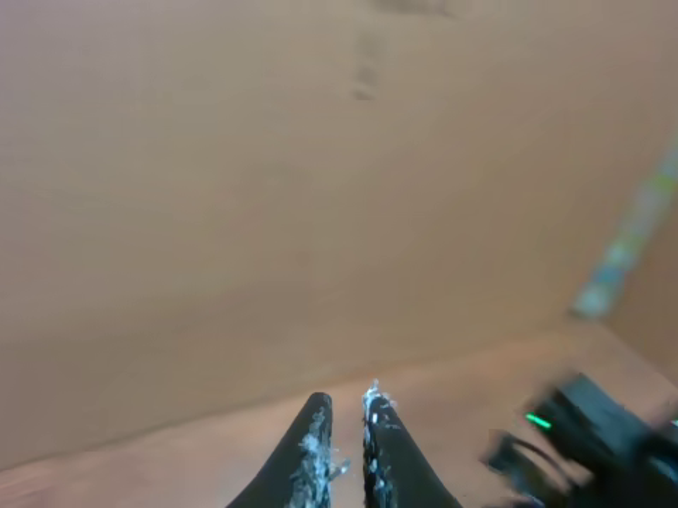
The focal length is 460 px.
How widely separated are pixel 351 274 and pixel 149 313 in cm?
28.7

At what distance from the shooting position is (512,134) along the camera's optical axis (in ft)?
2.181

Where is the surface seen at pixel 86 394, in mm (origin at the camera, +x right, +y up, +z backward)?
(-343, -192, -633)

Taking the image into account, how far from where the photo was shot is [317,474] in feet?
0.233

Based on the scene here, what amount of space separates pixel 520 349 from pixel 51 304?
85.6 centimetres

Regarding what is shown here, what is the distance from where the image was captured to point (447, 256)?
76.6 cm

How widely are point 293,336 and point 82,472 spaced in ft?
1.140

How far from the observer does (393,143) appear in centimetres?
59.2

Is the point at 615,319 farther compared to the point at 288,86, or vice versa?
the point at 615,319

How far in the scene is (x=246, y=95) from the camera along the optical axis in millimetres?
483

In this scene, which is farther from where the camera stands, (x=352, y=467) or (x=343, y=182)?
(x=352, y=467)

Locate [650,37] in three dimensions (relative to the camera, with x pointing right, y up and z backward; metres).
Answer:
(0.460, 0.320, -0.655)

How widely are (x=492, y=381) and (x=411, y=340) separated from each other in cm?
18.3

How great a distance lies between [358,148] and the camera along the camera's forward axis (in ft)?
1.892

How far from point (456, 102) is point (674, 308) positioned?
718 mm

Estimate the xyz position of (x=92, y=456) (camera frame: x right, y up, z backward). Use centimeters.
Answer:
(-35.8, -29.5, -67.3)

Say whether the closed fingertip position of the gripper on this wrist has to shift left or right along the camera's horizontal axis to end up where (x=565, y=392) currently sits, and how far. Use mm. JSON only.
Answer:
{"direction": "right", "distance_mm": 207}

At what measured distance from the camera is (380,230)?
67.4cm

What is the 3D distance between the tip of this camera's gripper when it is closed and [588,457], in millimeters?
383

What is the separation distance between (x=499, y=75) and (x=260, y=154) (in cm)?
32.9

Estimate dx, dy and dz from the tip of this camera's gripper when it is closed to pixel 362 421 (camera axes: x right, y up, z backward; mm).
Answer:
(38, -251, -682)

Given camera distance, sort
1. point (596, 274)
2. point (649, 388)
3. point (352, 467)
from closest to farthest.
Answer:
point (352, 467) → point (649, 388) → point (596, 274)

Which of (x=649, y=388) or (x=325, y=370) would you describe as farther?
(x=649, y=388)

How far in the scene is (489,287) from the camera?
870 mm

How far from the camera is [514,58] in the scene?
58.6cm

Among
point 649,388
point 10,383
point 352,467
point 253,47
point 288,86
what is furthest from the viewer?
point 649,388

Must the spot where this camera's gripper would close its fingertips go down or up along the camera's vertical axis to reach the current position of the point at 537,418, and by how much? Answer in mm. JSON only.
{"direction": "down", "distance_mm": 123}
